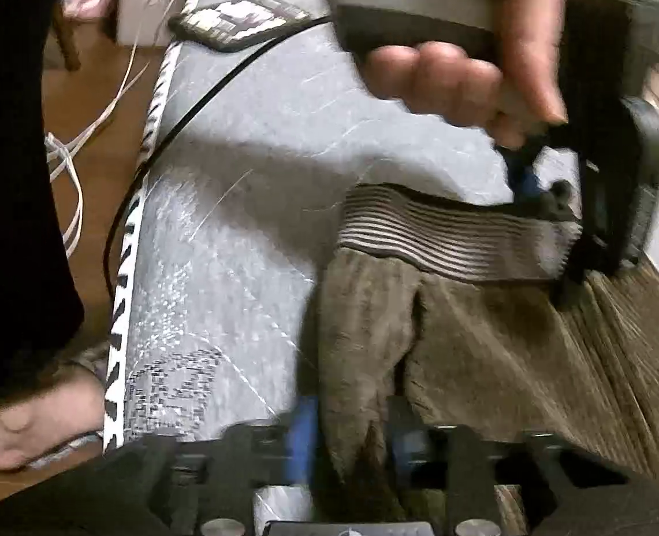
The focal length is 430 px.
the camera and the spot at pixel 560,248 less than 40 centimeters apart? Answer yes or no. yes
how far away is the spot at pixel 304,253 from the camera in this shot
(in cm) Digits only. 23.2
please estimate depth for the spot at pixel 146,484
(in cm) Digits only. 6.5
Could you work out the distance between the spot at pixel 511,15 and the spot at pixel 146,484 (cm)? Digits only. 17.3
